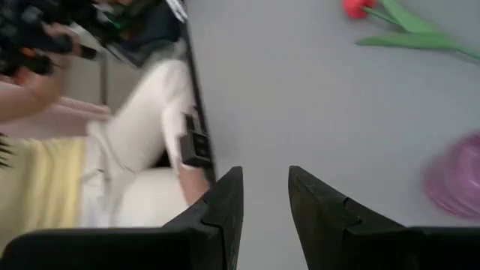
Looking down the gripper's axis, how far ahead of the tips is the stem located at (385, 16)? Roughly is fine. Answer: Roughly 23 cm.
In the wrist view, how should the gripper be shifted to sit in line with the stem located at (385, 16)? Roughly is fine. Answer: Jog 16 cm to the right and 9 cm up.
